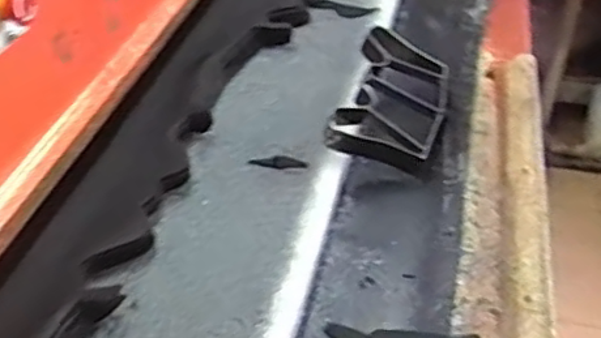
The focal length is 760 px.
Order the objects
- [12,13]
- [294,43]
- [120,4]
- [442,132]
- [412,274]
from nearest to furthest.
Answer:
[12,13], [412,274], [120,4], [442,132], [294,43]

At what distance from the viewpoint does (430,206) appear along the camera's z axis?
0.881m

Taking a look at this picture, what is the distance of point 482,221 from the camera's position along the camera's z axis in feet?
2.811

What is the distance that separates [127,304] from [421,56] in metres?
0.581

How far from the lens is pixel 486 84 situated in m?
1.098

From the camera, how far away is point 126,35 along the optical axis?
89.5cm

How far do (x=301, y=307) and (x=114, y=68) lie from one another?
36.4cm

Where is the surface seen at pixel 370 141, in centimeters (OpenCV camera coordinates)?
(8.5, -3.3, 92.3)

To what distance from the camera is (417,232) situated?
84.9 centimetres

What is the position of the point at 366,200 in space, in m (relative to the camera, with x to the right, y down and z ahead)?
(0.078, 0.037, 0.897)

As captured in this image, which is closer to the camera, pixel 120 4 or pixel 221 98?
pixel 120 4

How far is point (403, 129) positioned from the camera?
37.56 inches

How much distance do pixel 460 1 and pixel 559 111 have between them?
147.6 centimetres

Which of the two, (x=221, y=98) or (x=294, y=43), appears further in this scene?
(x=294, y=43)

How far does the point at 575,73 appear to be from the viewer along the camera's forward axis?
2.628 meters

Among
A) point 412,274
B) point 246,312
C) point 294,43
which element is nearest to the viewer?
point 246,312

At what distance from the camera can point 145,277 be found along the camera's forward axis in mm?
749

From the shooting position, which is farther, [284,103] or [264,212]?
[284,103]

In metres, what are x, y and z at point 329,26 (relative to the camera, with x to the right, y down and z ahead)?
(0.045, -0.216, 1.148)

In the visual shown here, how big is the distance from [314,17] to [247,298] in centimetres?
57.2

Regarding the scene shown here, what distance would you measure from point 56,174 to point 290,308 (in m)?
0.266

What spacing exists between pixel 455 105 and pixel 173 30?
0.393m

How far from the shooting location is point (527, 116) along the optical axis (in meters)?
0.961
